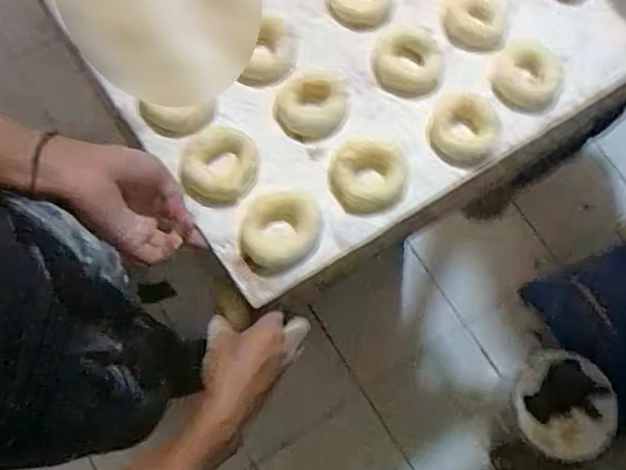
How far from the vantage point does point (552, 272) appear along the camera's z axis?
53.70 inches

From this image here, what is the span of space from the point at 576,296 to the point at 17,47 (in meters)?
1.53

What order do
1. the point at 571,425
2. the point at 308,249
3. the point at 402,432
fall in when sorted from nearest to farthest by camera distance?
the point at 308,249, the point at 571,425, the point at 402,432

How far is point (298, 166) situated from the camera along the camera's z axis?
0.55 m

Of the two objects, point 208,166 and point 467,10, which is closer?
point 208,166

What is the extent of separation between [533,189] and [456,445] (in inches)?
25.11

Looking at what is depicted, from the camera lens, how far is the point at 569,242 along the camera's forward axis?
1368mm

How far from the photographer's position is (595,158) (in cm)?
134.2

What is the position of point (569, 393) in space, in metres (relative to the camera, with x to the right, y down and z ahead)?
(0.548, 0.340, 1.228)

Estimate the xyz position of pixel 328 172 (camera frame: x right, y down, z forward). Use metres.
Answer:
(0.015, -0.060, 0.548)

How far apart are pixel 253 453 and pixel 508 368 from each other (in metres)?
0.63

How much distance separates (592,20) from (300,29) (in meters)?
0.34

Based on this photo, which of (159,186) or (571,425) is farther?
(571,425)

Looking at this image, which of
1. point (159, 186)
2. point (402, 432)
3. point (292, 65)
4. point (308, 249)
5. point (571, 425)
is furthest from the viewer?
point (402, 432)

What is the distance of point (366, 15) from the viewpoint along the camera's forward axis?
0.63m

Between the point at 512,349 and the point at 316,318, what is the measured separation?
471 mm

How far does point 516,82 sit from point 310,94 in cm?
22.4

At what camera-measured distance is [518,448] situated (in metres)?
1.25

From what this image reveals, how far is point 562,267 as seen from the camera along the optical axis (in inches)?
53.34

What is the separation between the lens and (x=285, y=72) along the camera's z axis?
589 millimetres

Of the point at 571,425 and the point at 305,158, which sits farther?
the point at 571,425

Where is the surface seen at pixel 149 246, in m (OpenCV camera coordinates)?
(-0.132, 0.009, 0.465)

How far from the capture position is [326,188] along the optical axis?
21.29 inches
